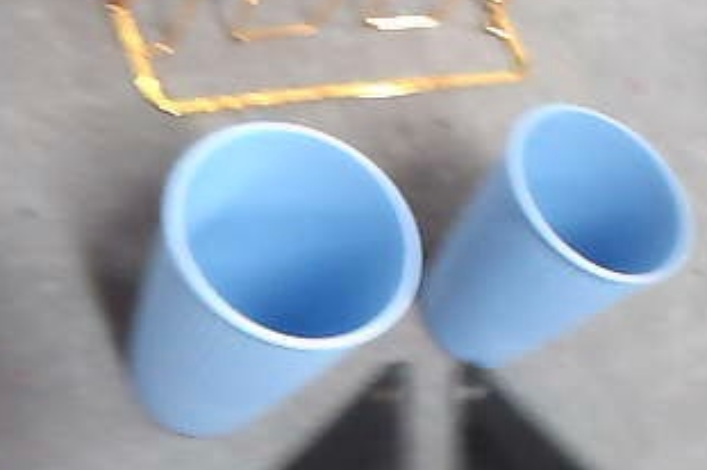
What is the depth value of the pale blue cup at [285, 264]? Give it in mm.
From the lens, the pale blue cup at [285, 264] is about 391 millimetres away.
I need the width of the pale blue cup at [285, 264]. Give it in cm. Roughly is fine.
The physical width of the pale blue cup at [285, 264] comes out to 11 centimetres.
